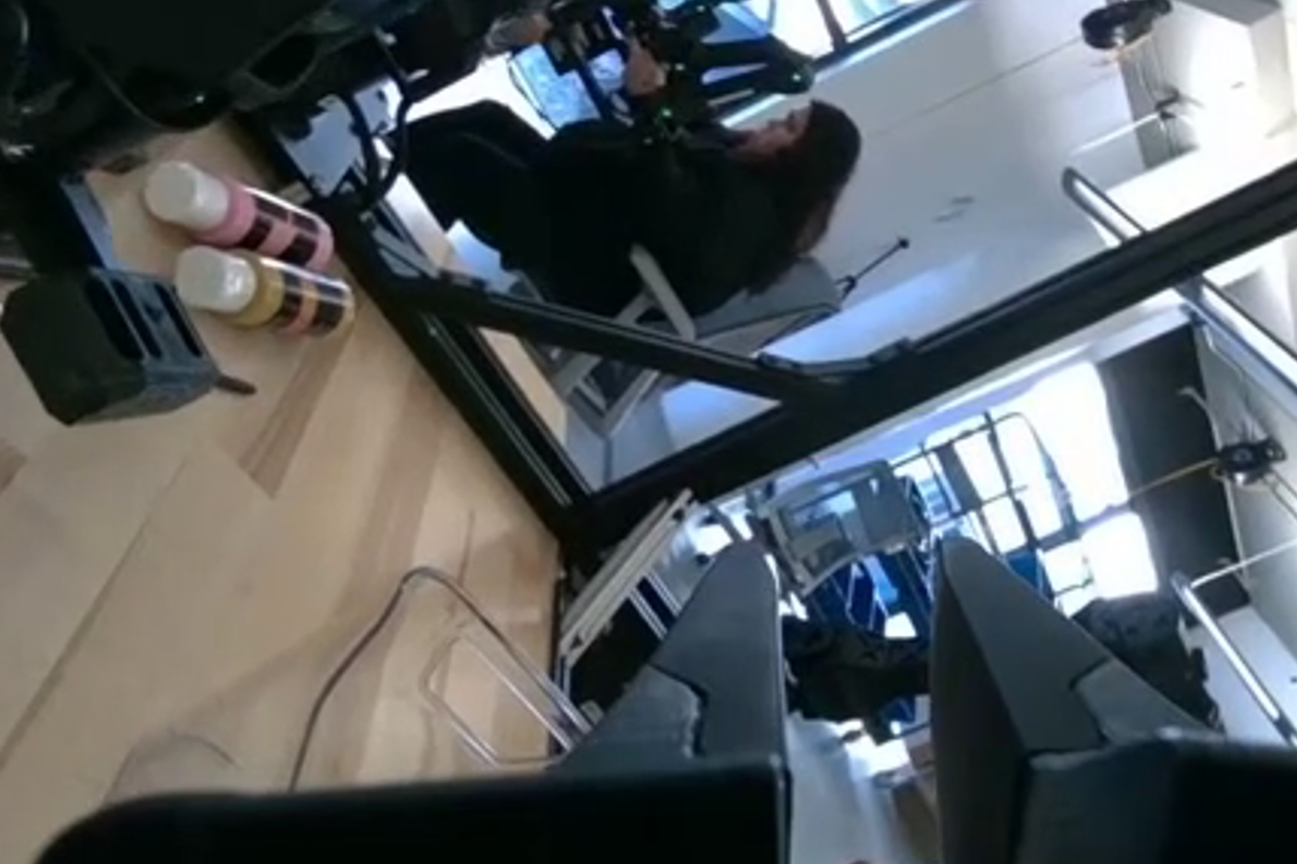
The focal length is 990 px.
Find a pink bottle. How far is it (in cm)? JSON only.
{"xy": [228, 210], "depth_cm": 45.0}
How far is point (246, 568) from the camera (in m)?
0.400
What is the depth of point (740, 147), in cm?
223.1
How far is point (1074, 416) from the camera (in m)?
4.877
